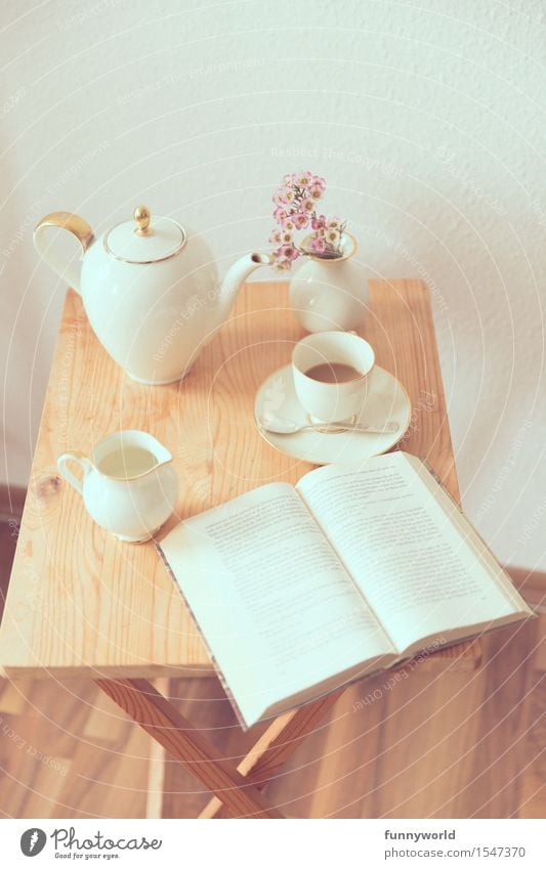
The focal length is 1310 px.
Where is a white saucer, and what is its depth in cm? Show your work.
Pixel: (334, 442)
Endpoints: (254, 418), (408, 422)
Span in the image = √((408 − 254)² + (422 − 418)²) = 154 px
Physical span ≈ 14.7 cm
Distance = focal length × physical span / span in the image = 1310 × 14.7 / 154 = 125.0 cm
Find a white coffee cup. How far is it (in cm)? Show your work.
Pixel: (337, 391)
Endpoints: (329, 422), (335, 332)
Span in the image = √((335 − 329)² + (422 − 332)²) = 90 px
Physical span ≈ 8.4 cm
Distance = focal length × physical span / span in the image = 1310 × 8.4 / 90 = 122.3 cm
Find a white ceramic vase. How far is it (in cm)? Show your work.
Pixel: (330, 290)
Endpoints: (312, 331), (352, 236)
Span in the image = √((352 − 312)² + (331 − 236)²) = 103 px
Physical span ≈ 10.2 cm
Distance = focal length × physical span / span in the image = 1310 × 10.2 / 103 = 129.7 cm
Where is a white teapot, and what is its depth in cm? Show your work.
Pixel: (149, 290)
Endpoints: (40, 222), (214, 331)
Span in the image = √((214 − 40)² + (331 − 222)²) = 205 px
Physical span ≈ 19.0 cm
Distance = focal length × physical span / span in the image = 1310 × 19.0 / 205 = 121.4 cm
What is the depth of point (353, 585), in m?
1.120
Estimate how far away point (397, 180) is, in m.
1.367
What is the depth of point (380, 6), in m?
1.257
